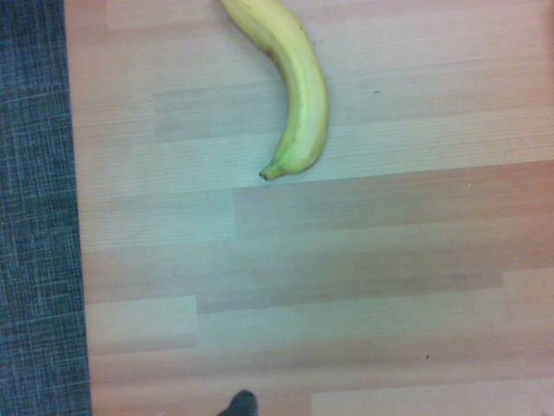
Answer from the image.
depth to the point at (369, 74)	43.9 centimetres.
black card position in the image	Not in view.
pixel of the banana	(299, 95)
